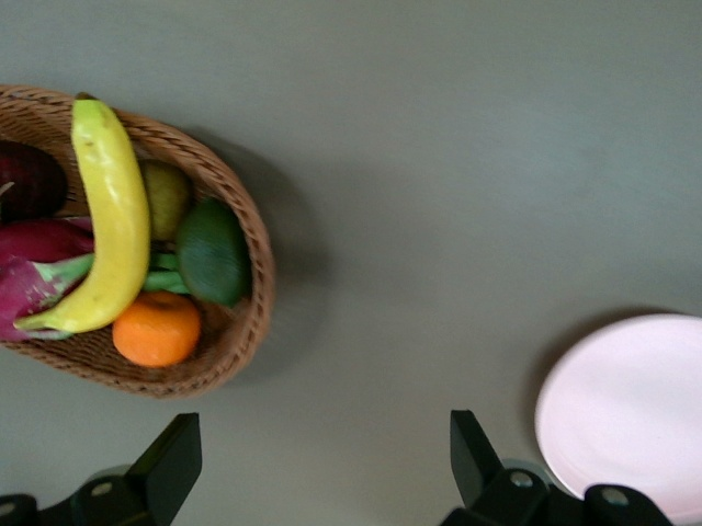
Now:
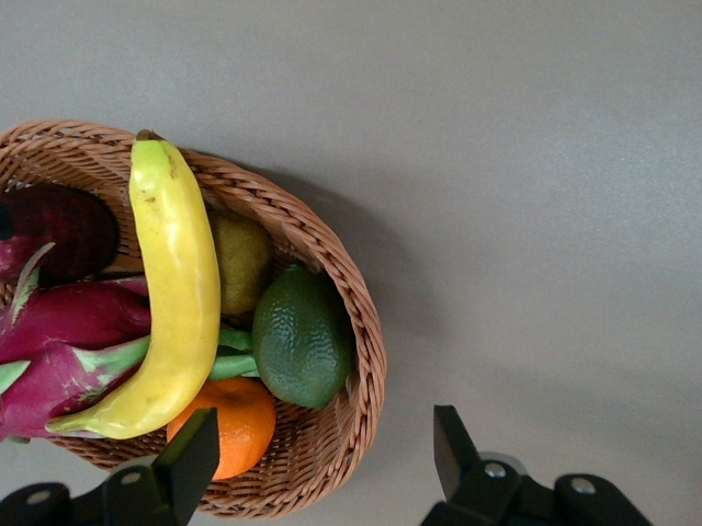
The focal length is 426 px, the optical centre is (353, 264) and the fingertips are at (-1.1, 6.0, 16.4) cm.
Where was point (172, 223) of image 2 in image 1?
[107, 161]
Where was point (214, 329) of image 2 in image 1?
[145, 245]
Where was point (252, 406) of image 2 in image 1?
[180, 310]
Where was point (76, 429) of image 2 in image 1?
[39, 326]
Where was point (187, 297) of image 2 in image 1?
[121, 218]
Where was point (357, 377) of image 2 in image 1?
[253, 278]
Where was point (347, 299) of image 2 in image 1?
[241, 218]
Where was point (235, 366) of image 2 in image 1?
[165, 280]
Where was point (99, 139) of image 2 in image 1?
[45, 101]
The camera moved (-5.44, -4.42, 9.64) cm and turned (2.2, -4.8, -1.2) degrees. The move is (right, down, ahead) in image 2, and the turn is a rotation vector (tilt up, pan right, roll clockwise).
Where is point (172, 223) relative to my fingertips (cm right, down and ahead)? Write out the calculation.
Same point in image 1: (107, 161)
Lens distortion: small
With the camera's turn undone = (107, 161) rotated by (-2.2, 4.8, 1.2) degrees = (156, 178)
Disparity in y = 178 - 223 = -45 px
Pixels from centre = 178 - 264 = -86 px
Depth = (focal length · move down - pixels from centre · move ahead) / disparity = (426 · (-4.42) - (-86) · 9.64) / (-45) = (-1882.92 - (-829.04)) / (-45) = -1053.88 / (-45) = 23.4 cm
Right of the camera = (x - centre x) · depth / focal length = (172 - 353) · 23.4 / 426 = -9.9 cm
Down from the camera = (y - centre y) · depth / focal length = (223 - 264) · 23.4 / 426 = -2.3 cm
From the fingertips = (right, down, depth) - fingertips = (-9.9, -2.3, 23.4) - (-1.1, 6.0, 16.4) = (-8.8, -8.3, 7.0) cm
Between the fingers? no
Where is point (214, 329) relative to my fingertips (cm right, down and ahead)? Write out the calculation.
Same point in image 1: (145, 245)
Lens distortion: small
With the camera's turn undone = (145, 245) rotated by (-2.2, 4.8, 1.2) degrees = (188, 258)
Disparity in y = 258 - 329 = -71 px
Pixels from centre = 258 - 264 = -6 px
Depth = (focal length · move down - pixels from centre · move ahead) / disparity = (426 · (-4.42) - (-6) · 9.64) / (-71) = (-1882.92 - (-57.84)) / (-71) = -1825.08 / (-71) = 25.7 cm
Right of the camera = (x - centre x) · depth / focal length = (214 - 353) · 25.7 / 426 = -8.4 cm
Down from the camera = (y - centre y) · depth / focal length = (329 - 264) · 25.7 / 426 = 3.9 cm
From the fingertips = (right, down, depth) - fingertips = (-8.4, 3.9, 25.7) - (-1.1, 6.0, 16.4) = (-7.3, -2.1, 9.3) cm
Between the fingers? no
